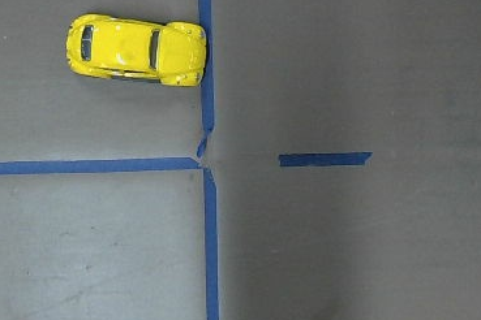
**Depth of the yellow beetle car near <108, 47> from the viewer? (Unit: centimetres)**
Around 44.3 cm.

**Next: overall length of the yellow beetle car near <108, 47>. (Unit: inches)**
Probably 4.1 in.

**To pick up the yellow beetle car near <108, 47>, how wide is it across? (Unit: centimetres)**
Just about 4.2 cm.

